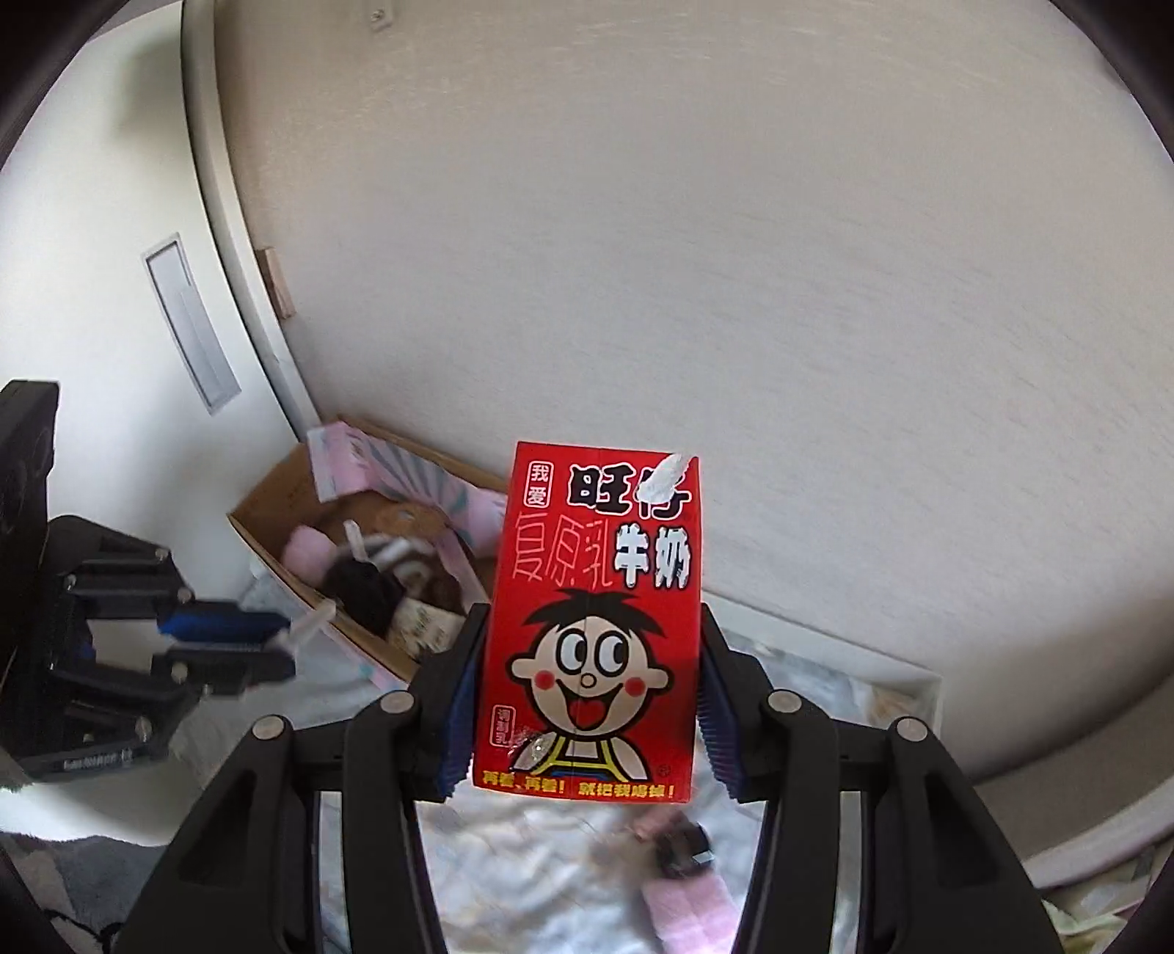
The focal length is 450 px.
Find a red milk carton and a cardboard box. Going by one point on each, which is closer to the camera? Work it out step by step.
Red milk carton: pixel (588, 680), depth ≈ 8.8 cm
Cardboard box: pixel (283, 501), depth ≈ 40.5 cm
Compare the depths: 8.8 < 40.5
Answer: red milk carton
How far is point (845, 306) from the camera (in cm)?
16.5
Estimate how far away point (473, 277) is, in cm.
27.3
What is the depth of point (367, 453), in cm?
45.4
